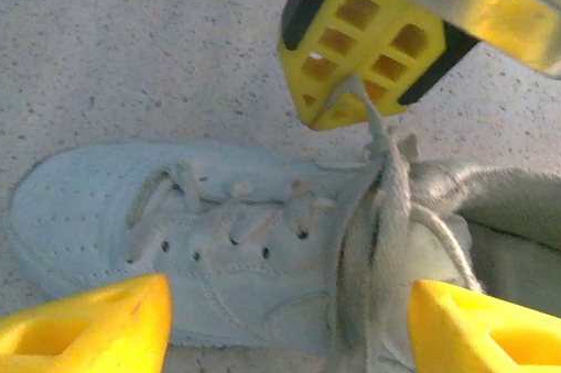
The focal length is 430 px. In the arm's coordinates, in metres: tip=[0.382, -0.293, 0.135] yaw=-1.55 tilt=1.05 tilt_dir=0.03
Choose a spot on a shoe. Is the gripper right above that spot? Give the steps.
Shoe: at (281, 251)
Spot straight below the gripper: (294, 342)
Offset right in the picture: about -0.004 m
Offset up in the picture: about 0.023 m
Picture right, in the arm's axes = (cos(yaw), sin(yaw)) = (cos(-1.55), sin(-1.55)) = (0.021, -1.000)
Picture up, in the arm's axes = (-sin(yaw), cos(yaw)) = (1.000, 0.021)
Move = offset right * picture right + offset up * picture up = -0.004 * (0.021, -1.000) + 0.023 * (1.000, 0.021) = (0.023, 0.004) m
New position = tip + move = (0.382, -0.293) + (0.023, 0.004) = (0.405, -0.289) m
Length of the move = sqrt(0.023^2 + 0.004^2) = 0.023 m
Lined up (within 0.02 m)? 0.023 >= 0.02, so no
